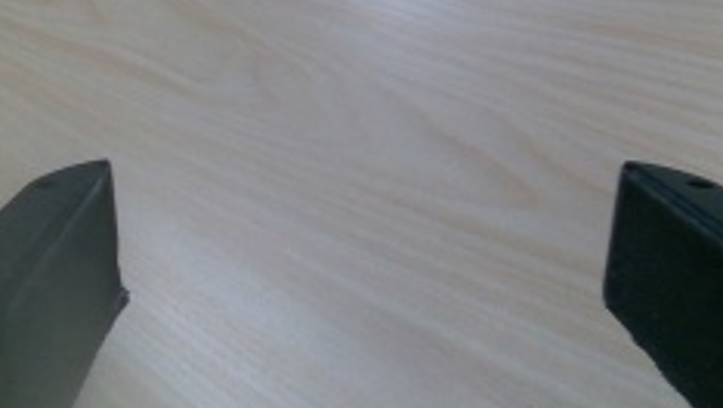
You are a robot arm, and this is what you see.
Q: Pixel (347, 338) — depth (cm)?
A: 17.7
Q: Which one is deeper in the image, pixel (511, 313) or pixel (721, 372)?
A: pixel (511, 313)
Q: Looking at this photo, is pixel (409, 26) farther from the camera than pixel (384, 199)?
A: Yes.
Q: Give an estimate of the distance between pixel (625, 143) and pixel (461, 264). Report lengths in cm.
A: 6.5
